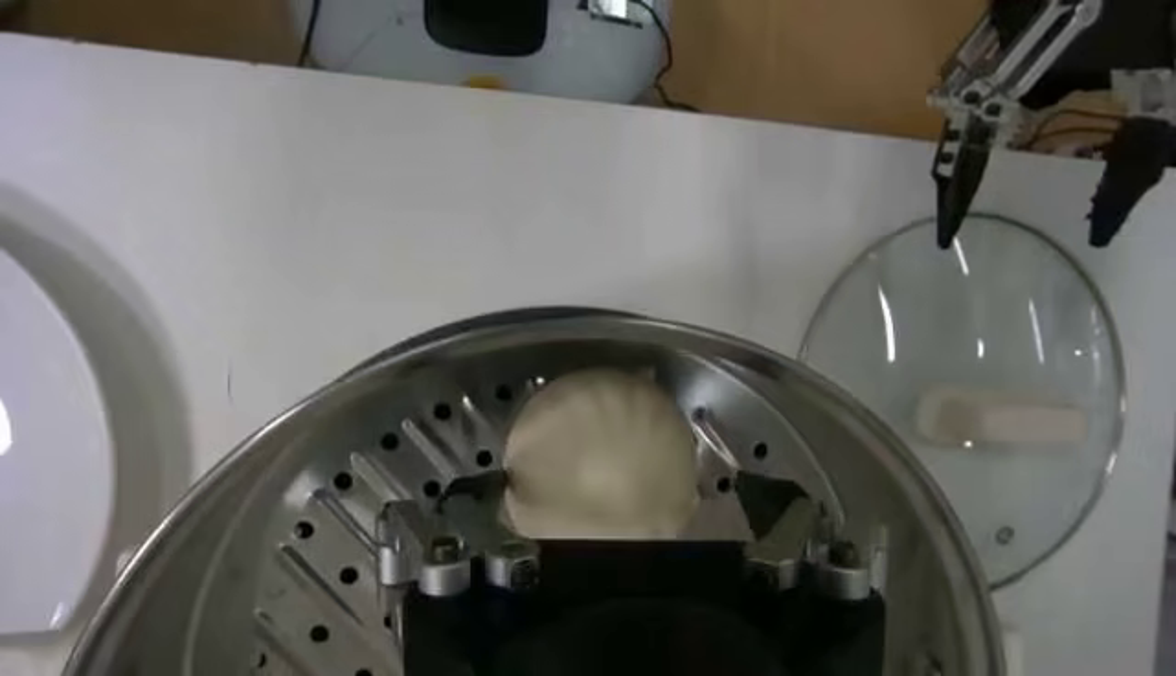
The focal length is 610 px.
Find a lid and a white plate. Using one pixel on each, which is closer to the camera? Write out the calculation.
Lid: at (961, 335), depth ≈ 45.0 cm
White plate: at (56, 432), depth ≈ 32.5 cm
Depths: 32.5 < 45.0
Closer: white plate
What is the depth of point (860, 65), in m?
1.21
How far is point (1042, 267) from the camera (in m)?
0.46
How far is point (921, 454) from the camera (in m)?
0.44
